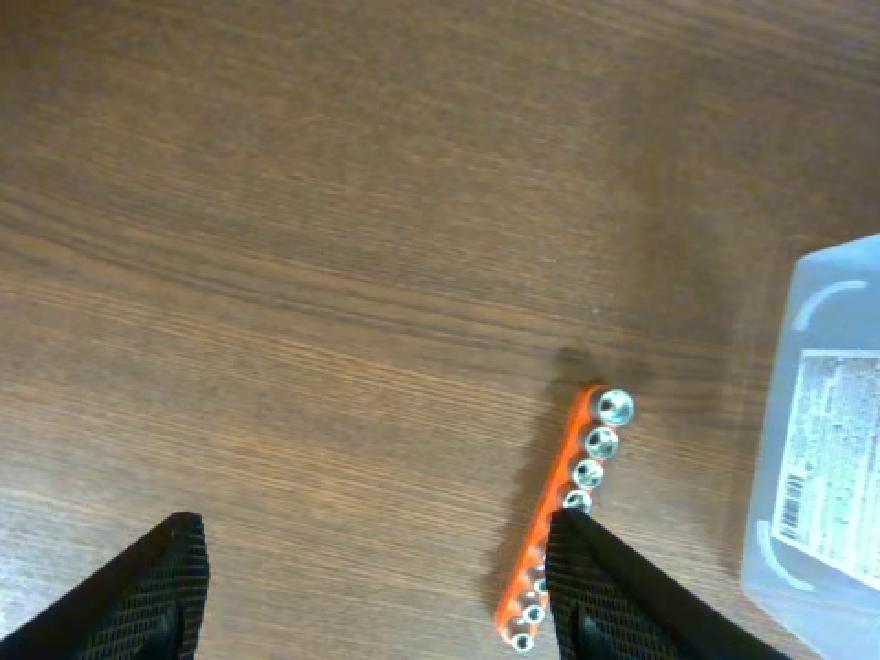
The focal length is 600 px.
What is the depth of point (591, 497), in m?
0.273
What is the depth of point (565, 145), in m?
0.275
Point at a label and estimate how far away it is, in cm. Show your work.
Location: (858, 406)
Edge pixels: (832, 565), (867, 352)
Size in pixels = √((867 − 832)² + (565 − 352)²) = 216 px
Actual size ≈ 7.6 cm
Depth = focal length × actual size / size in pixels = 600 × 7.6 / 216 = 21.1 cm
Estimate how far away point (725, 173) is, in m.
0.278
